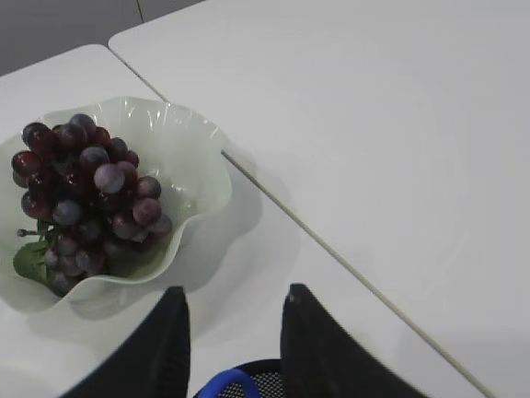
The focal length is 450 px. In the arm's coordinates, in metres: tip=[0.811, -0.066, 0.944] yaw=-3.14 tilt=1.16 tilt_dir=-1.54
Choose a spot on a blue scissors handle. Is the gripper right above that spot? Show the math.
Blue scissors handle: at (226, 376)
Where the gripper would land: (243, 394)
Gap right in the picture: about -0.006 m
Gap up in the picture: about 0.005 m
Picture right, in the arm's axes = (cos(yaw), sin(yaw)) = (cos(-3.14), sin(-3.14)) = (-1.000, -0.002)
Picture up, in the arm's axes = (-sin(yaw), cos(yaw)) = (0.002, -1.000)
Move = gap right * picture right + gap up * picture up = -0.006 * (-1.000, -0.002) + 0.005 * (0.002, -1.000) = (0.006, -0.005) m
Target = tip + move = (0.811, -0.066) + (0.006, -0.005) = (0.817, -0.071) m
Length of the move = sqrt(0.006^2 + (-0.005)^2) = 0.008 m
Lined up (within 0.02 m)? 0.008 < 0.02, so yes
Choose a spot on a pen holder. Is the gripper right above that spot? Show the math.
Pen holder: at (265, 364)
Where the gripper would land: (243, 394)
Gap right in the picture: about 0.009 m
Gap up in the picture: about 0.011 m
Picture right, in the arm's axes = (cos(yaw), sin(yaw)) = (cos(-3.14), sin(-3.14)) = (-1.000, -0.002)
Picture up, in the arm's axes = (-sin(yaw), cos(yaw)) = (0.002, -1.000)
Move = gap right * picture right + gap up * picture up = 0.009 * (-1.000, -0.002) + 0.011 * (0.002, -1.000) = (-0.009, -0.011) m
Target = tip + move = (0.811, -0.066) + (-0.009, -0.011) = (0.802, -0.077) m
Length of the move = sqrt((-0.009)^2 + (-0.011)^2) = 0.014 m
Lined up (within 0.02 m)? 0.014 < 0.02, so yes
